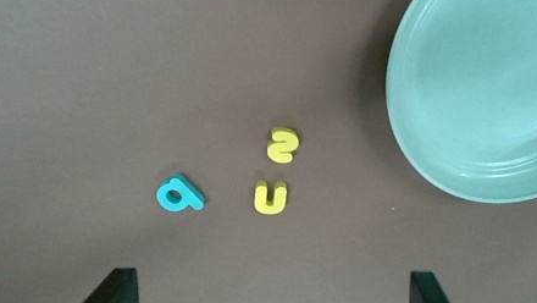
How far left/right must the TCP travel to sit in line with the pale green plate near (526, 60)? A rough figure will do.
right 17 cm

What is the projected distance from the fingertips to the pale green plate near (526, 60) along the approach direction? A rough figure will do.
18 cm

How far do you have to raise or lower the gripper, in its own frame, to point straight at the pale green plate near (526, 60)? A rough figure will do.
up 8 cm

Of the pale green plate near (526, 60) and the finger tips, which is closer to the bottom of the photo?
the finger tips

